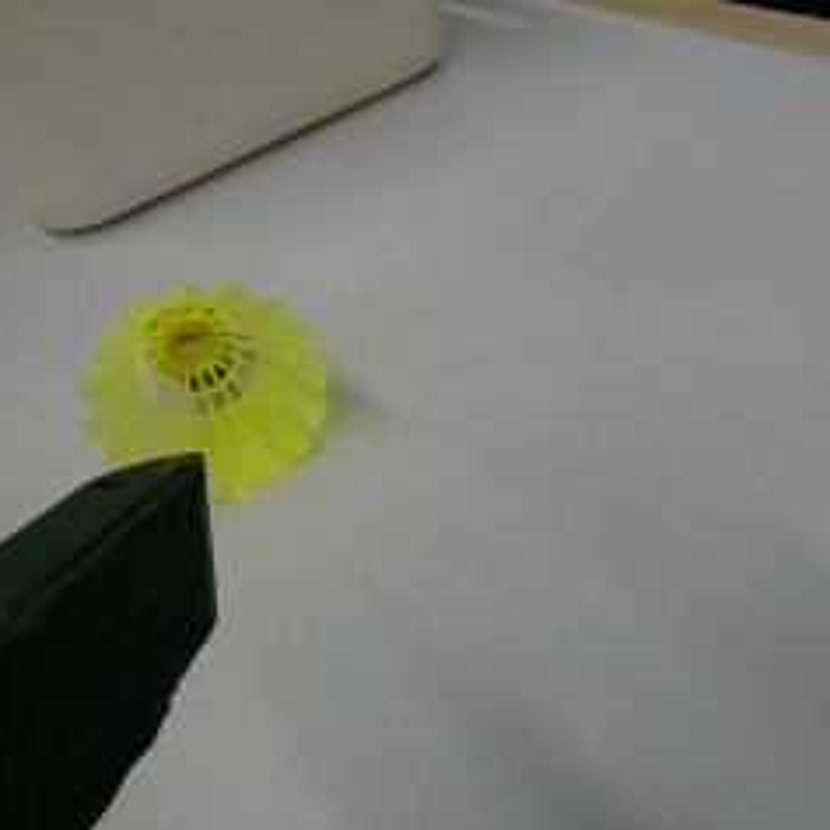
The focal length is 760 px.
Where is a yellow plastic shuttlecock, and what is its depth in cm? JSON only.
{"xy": [204, 376], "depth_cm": 24.3}
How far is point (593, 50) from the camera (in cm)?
42.2
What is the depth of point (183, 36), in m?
0.328
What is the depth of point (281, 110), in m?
0.376
